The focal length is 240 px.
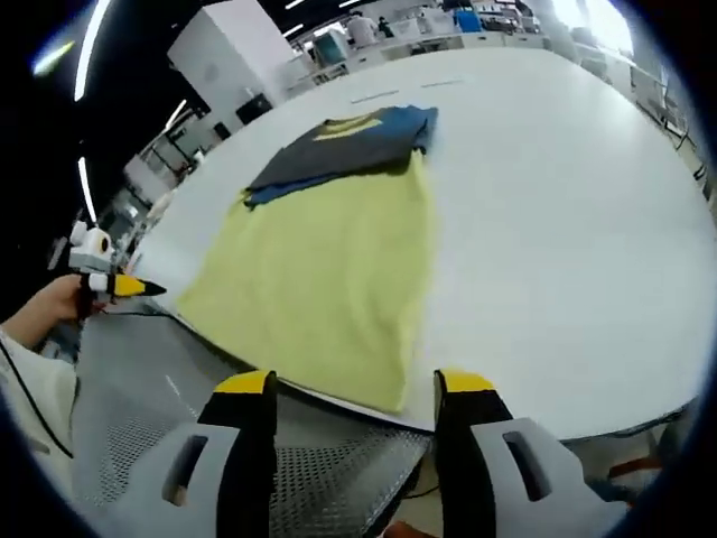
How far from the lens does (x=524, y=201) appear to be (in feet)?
0.505

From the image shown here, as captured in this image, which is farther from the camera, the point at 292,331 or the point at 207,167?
the point at 207,167

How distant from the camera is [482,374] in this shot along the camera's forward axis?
0.363 feet

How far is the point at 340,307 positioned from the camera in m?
0.177

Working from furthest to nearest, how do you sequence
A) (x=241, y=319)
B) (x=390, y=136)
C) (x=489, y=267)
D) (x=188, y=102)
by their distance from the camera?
(x=188, y=102) > (x=390, y=136) > (x=241, y=319) > (x=489, y=267)

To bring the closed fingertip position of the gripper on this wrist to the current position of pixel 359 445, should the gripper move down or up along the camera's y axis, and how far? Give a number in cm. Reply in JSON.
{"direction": "down", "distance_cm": 5.7}

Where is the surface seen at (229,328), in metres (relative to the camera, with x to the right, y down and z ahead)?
(-0.134, 0.064, 0.226)

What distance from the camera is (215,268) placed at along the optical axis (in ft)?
1.009

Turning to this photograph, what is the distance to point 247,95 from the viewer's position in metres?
2.194

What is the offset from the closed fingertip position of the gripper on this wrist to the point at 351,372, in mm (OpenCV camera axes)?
(-13, 11, 17)

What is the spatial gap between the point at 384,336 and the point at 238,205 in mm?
372

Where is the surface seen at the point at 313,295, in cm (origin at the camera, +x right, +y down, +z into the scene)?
(-3.4, 2.1, 19.7)

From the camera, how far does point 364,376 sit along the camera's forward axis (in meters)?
0.139

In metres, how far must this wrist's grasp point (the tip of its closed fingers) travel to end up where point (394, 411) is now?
0.031

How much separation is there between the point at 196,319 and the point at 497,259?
0.346m

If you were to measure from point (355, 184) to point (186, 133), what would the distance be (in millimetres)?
8791

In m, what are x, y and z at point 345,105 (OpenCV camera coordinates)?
(-0.020, -0.409, 0.490)

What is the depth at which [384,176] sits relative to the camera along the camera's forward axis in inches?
9.54

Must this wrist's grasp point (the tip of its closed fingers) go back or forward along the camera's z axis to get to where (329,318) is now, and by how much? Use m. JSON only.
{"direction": "forward", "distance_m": 0.048}

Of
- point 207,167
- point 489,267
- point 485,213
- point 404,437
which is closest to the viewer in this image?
point 404,437

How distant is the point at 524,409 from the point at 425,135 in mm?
280

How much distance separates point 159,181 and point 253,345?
351.08 inches

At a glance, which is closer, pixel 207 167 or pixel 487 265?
pixel 487 265

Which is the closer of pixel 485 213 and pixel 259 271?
pixel 485 213

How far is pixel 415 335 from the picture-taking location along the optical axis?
0.464 feet

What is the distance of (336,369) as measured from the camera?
0.494 feet

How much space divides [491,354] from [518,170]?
0.567ft
